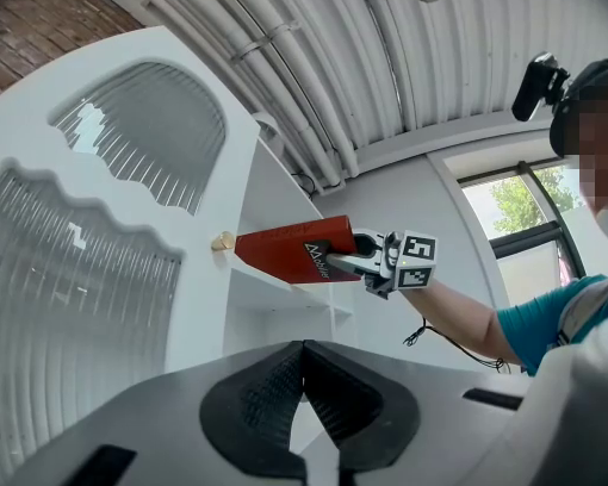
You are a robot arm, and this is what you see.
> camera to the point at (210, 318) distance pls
~158 millimetres
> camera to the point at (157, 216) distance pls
~138 millimetres
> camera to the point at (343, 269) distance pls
~327 millimetres
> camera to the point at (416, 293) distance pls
~311 millimetres
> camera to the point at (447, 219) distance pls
~1011 millimetres
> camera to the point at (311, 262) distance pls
~354 millimetres
